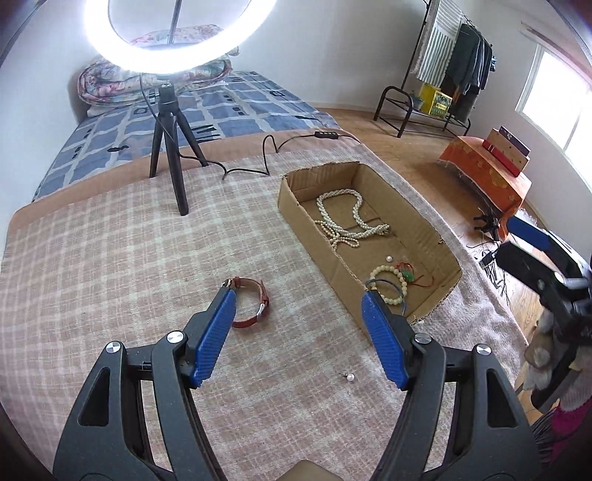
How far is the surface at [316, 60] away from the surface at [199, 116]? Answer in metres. Approximately 1.30 m
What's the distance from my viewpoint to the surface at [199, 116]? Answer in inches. Approximately 24 in
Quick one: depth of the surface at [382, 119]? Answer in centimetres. Approximately 176 cm
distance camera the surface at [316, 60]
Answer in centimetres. Approximately 138 cm
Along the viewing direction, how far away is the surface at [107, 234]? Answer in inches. Approximately 11 in
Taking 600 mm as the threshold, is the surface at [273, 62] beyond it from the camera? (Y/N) Y
